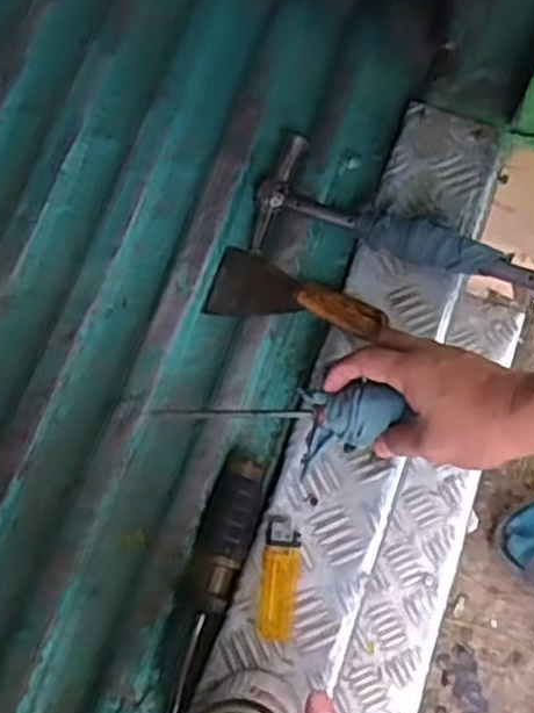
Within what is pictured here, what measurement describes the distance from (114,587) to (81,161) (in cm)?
34.0

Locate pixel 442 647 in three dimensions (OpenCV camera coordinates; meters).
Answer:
(0.210, 0.345, 1.047)

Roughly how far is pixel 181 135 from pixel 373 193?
0.17m

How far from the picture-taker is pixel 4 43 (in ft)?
2.40

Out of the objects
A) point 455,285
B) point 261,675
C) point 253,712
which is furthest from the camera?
point 455,285

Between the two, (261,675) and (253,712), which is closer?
(253,712)

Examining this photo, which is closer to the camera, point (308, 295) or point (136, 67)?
point (308, 295)

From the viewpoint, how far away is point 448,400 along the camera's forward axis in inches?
20.33

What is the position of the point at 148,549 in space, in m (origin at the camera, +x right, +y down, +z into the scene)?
(-0.085, 0.138, 0.632)

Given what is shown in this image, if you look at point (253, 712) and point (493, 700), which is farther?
point (493, 700)

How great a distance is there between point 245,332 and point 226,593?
193 mm

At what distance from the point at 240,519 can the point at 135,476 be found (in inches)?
3.54

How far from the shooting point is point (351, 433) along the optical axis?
0.59 m

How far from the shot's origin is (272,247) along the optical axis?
68.2cm

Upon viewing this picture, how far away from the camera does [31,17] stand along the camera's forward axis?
0.73 m

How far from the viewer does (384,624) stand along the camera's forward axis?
848 millimetres

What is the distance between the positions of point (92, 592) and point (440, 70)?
49.0 cm

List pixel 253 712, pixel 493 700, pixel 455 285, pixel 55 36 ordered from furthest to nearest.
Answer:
pixel 493 700, pixel 55 36, pixel 455 285, pixel 253 712

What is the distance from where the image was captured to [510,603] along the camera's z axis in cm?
105.7

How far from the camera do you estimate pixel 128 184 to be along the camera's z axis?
0.70m

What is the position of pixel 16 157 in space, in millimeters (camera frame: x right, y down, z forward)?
(-208, -166, 712)

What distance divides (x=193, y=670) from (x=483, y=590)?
1.839 feet

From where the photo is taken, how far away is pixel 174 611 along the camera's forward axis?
0.62 metres
